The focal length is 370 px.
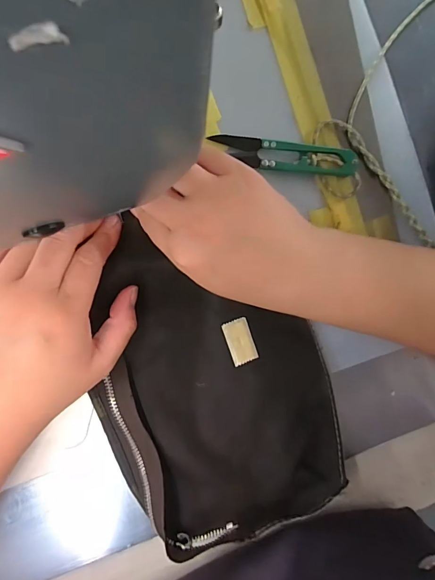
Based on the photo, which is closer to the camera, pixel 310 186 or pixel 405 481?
pixel 310 186

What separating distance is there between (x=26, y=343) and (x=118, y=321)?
5.5cm

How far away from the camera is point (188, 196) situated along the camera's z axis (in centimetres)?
20.1

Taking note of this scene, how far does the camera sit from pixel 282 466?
0.270 metres

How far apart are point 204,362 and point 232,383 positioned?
2.5 centimetres

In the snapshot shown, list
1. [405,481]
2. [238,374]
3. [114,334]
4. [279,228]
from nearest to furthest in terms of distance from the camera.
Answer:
1. [279,228]
2. [114,334]
3. [238,374]
4. [405,481]

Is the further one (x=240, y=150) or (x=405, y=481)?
(x=405, y=481)

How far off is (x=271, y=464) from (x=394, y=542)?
8.8 cm

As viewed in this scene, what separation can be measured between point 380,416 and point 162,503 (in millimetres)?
229

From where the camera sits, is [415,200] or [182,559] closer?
[182,559]

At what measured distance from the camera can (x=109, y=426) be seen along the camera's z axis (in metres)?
0.257

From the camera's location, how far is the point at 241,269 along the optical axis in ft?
0.683

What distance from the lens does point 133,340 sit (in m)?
0.254

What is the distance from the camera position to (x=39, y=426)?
219 millimetres

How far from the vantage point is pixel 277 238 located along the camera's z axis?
209 mm

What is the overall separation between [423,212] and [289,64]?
0.485 feet

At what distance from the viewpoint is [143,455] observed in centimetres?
25.5

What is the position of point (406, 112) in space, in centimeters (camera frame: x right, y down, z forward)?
(14.1, -13.3, 27.5)

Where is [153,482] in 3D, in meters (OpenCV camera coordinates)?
(-0.044, 0.132, 0.253)

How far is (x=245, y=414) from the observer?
0.264 metres

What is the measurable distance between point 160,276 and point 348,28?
0.745 ft

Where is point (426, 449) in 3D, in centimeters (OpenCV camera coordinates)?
(17.0, 13.0, 30.1)

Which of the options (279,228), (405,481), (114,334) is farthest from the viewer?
(405,481)
